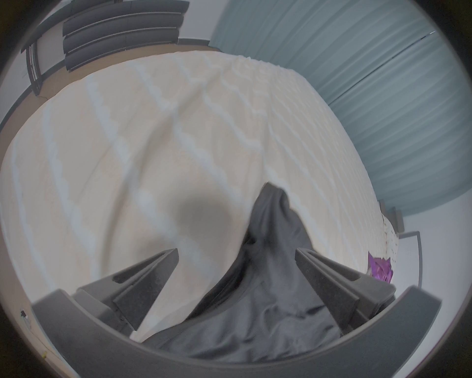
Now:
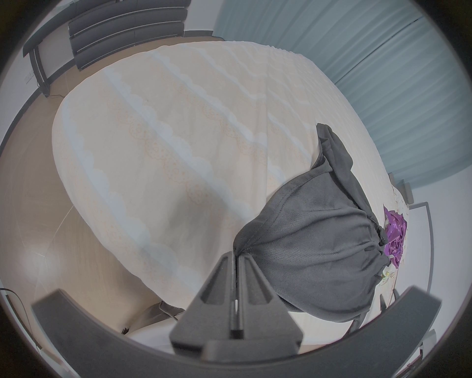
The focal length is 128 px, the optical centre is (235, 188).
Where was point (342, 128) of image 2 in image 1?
[324, 170]
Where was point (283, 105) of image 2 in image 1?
[187, 163]
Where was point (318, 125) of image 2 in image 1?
[264, 187]
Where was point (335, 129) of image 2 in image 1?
[308, 178]
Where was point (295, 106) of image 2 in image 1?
[222, 156]
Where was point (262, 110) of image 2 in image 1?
[125, 192]
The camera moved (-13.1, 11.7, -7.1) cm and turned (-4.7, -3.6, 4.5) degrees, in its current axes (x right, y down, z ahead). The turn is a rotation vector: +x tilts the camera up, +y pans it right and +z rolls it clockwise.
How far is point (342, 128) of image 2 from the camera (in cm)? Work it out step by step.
In image 1: (324, 170)
Lens distortion: too large to triangulate
Depth by eye ≈ 32.2 cm
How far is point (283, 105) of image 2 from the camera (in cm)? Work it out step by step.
In image 1: (187, 163)
Lens distortion: too large to triangulate
Depth by eye ≈ 19.8 cm
